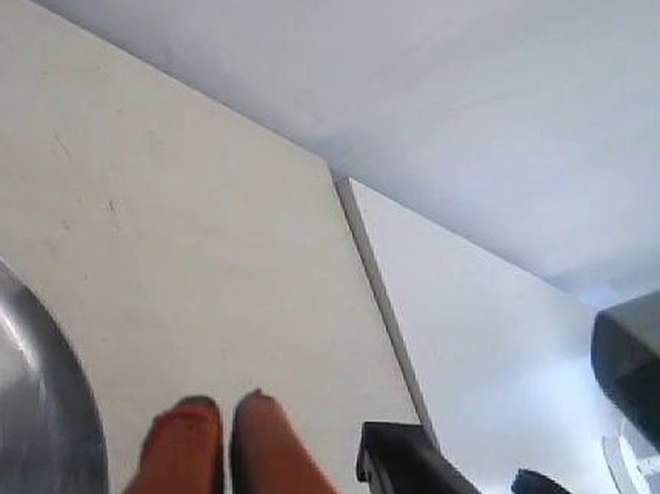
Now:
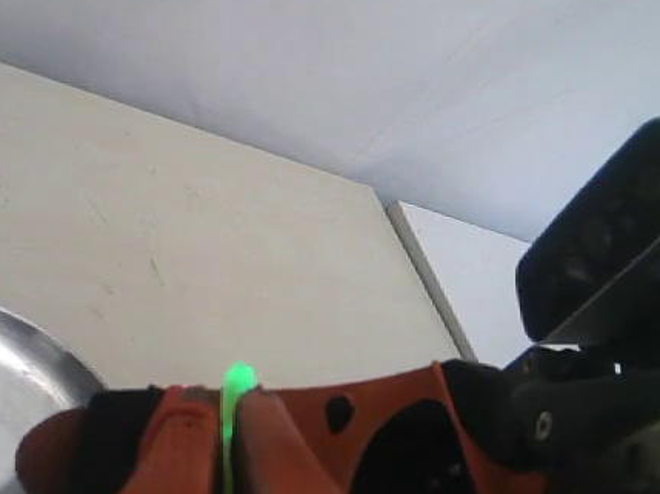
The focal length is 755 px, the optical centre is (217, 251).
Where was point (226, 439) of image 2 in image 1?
on the gripper
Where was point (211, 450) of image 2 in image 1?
on the gripper
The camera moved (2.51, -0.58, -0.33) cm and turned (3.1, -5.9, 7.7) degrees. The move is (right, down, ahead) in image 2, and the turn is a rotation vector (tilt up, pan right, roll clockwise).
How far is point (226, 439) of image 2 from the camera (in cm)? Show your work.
Same point in image 1: it moves with the camera, so can't triangulate
Estimated depth ≈ 10.5 cm
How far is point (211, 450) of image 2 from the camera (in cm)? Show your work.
Same point in image 1: it moves with the camera, so can't triangulate
Estimated depth ≈ 9.7 cm
